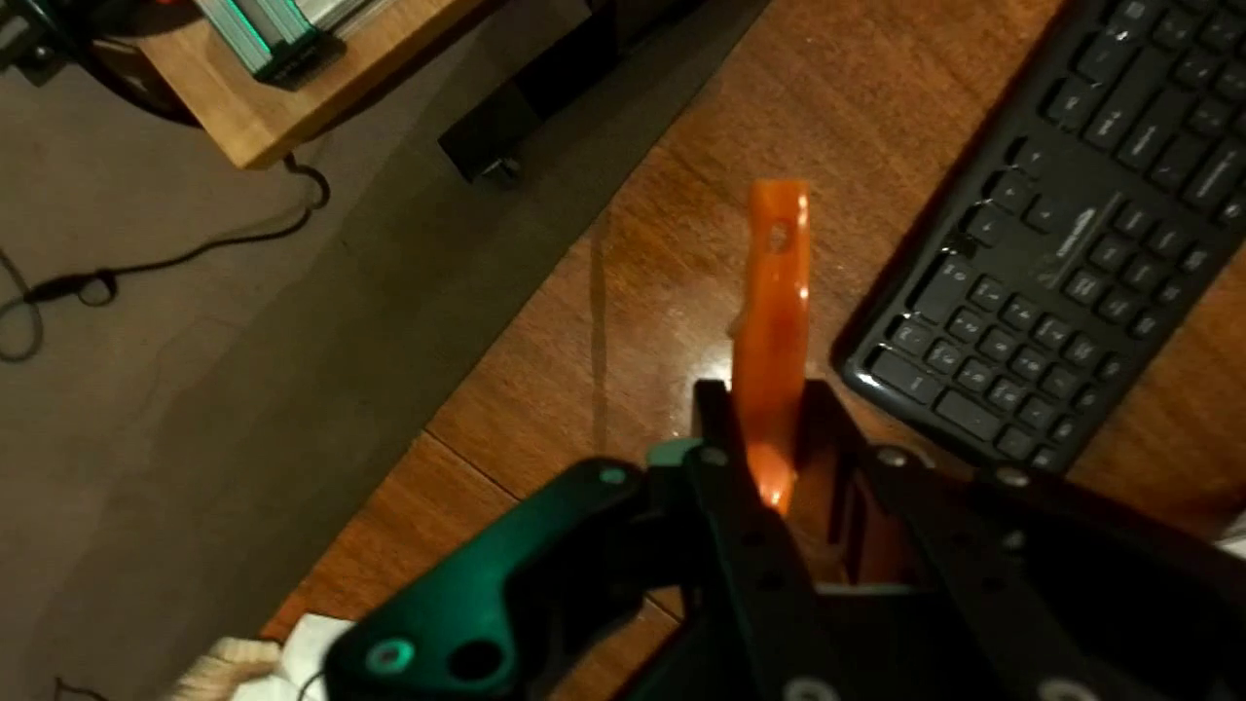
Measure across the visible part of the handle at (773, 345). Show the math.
True size ~ 1.5 cm
Edges: (733, 342), (806, 348)
Size in the image = sqrt((806 - 733)**2 + (348 - 342)**2) = 73 px
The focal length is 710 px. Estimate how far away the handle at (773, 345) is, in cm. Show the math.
Distance = focal length * true size / size in the image = 710 * 1.5 / 73 = 14.6 cm
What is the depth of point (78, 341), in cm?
115.7
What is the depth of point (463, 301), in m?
1.135
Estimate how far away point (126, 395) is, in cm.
117.8
